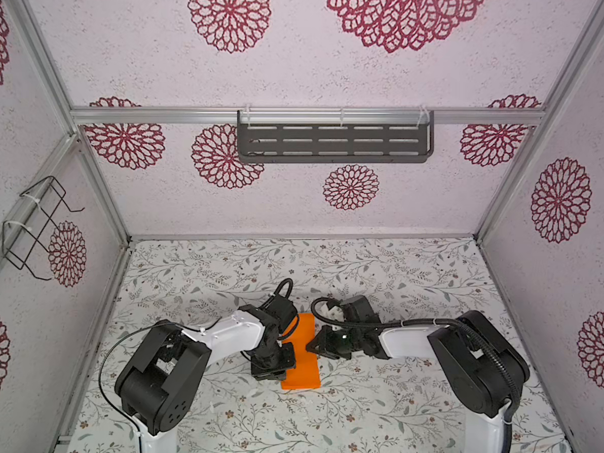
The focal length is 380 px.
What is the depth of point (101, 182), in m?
1.087
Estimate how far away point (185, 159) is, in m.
1.063
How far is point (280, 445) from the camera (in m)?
0.837
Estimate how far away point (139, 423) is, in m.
0.534
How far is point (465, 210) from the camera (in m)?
1.218
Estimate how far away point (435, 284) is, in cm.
112.1
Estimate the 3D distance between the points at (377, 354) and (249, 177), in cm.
63.9
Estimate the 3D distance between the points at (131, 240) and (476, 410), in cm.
111.8
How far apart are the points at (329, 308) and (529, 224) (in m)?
0.624
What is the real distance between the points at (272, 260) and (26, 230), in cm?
63.7
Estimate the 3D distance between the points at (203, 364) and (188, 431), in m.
0.420
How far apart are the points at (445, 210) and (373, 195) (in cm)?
25.0
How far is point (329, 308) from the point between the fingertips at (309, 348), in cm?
12.2
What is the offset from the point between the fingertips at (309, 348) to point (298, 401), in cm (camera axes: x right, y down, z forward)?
-3.0, 10.7, -8.9
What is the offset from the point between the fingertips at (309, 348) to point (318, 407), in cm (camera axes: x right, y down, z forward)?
1.7, 11.8, -9.8
